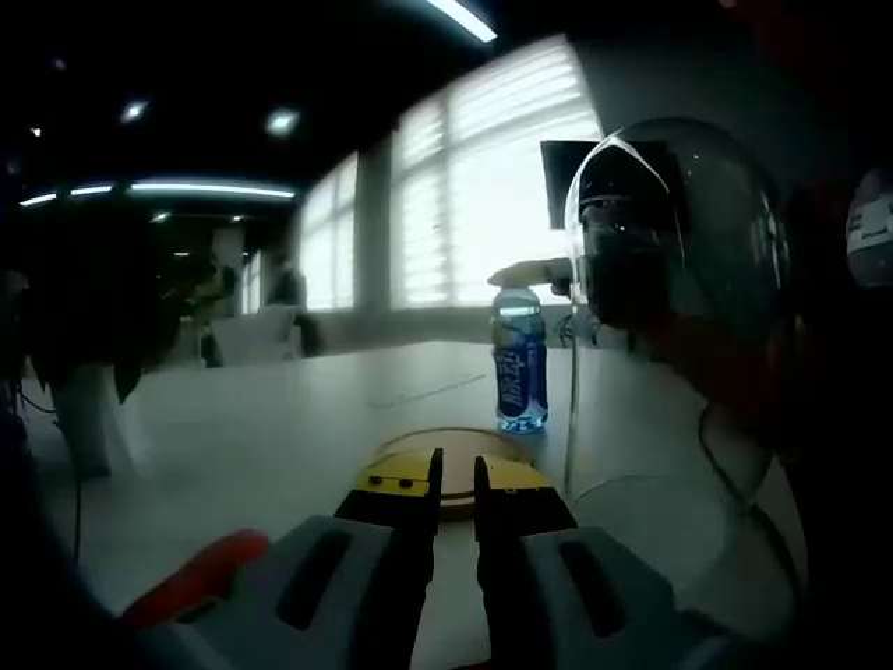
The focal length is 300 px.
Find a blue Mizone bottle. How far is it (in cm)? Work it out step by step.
Location: (519, 328)
Edges: (494, 361), (545, 358)
Size in the image = √((545 - 494)² + (361 - 358)²) = 51 px
Physical size ≈ 6.4 cm
Depth = focal length · physical size / size in the image = 300 · 6.4 / 51 = 37.6 cm
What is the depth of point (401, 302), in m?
2.491
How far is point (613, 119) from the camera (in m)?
1.154
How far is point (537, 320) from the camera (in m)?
0.355
